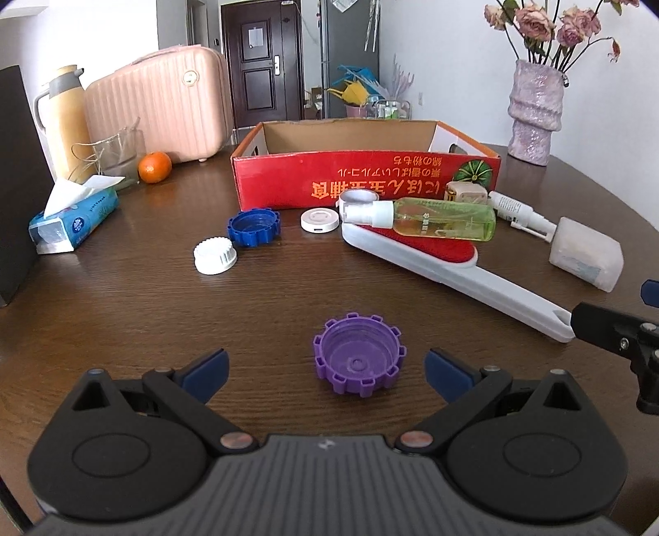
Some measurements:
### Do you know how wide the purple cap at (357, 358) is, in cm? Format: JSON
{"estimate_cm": 5.4}

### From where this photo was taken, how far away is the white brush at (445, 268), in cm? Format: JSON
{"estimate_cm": 23.4}

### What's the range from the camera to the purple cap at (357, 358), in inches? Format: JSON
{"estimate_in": 7.4}

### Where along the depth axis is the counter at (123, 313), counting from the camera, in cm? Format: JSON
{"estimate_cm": 23.2}

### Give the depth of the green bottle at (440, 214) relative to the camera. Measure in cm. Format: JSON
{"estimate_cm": 23.5}

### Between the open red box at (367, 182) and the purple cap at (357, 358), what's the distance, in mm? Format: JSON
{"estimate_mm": 225}

